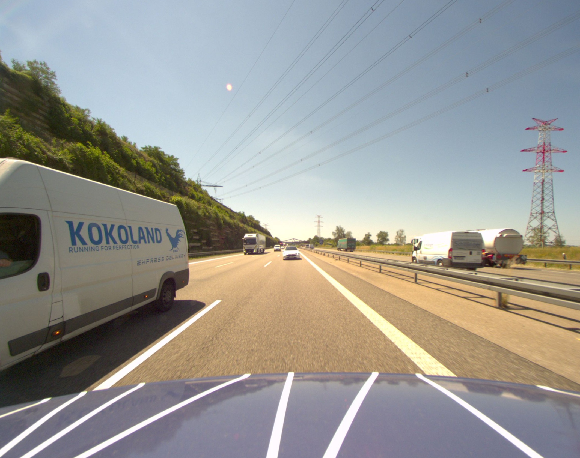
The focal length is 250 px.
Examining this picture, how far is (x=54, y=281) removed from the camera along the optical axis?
10.3ft

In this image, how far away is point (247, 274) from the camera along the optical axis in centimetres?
1432

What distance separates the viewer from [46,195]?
131 inches

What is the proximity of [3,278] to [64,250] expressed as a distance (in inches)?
38.3

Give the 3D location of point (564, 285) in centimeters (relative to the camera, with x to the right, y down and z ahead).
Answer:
(1198, 250, 1061)

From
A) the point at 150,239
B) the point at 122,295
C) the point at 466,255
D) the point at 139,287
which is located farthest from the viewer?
the point at 466,255

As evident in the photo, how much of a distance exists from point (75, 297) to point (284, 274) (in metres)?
11.0

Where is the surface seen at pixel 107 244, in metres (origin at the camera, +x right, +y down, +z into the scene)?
(-3.03, 0.27, 4.14)

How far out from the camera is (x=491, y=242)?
11353 mm

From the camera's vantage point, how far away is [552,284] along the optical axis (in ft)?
35.5

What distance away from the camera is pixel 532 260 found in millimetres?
11471

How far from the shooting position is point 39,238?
128 inches

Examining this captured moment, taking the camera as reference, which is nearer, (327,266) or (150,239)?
(150,239)

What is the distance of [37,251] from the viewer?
133 inches

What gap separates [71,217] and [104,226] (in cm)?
61

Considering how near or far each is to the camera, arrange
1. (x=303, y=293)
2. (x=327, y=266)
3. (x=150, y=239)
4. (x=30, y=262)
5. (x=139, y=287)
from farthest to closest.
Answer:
(x=327, y=266), (x=303, y=293), (x=150, y=239), (x=139, y=287), (x=30, y=262)

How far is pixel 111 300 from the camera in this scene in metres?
4.08

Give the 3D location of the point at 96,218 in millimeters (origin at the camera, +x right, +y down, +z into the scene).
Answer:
(-3114, -159, 4040)

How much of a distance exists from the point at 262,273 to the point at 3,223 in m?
12.2

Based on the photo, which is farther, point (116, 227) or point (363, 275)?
point (363, 275)

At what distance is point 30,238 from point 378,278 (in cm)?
1149

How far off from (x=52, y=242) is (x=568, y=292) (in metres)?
14.7

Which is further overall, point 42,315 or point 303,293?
point 303,293
